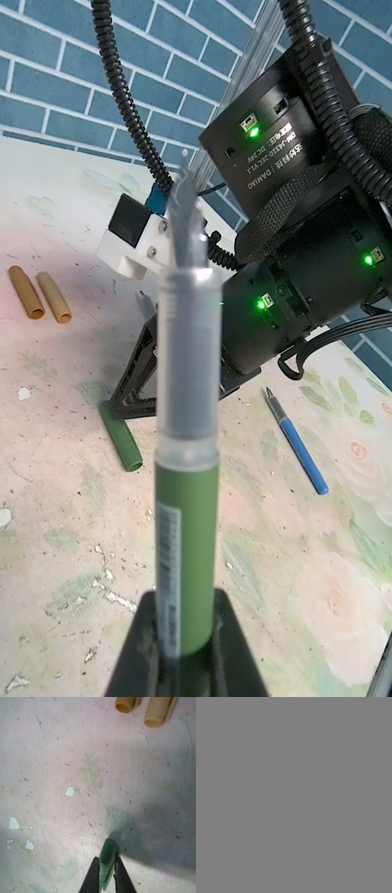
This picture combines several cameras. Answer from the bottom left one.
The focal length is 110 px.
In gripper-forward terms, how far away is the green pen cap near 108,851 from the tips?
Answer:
9 mm.
